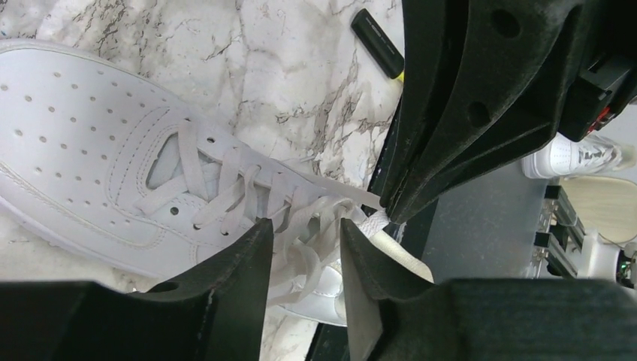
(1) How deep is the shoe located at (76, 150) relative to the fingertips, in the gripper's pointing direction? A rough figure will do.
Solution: Approx. 2 centimetres
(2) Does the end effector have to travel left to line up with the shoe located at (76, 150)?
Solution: Yes
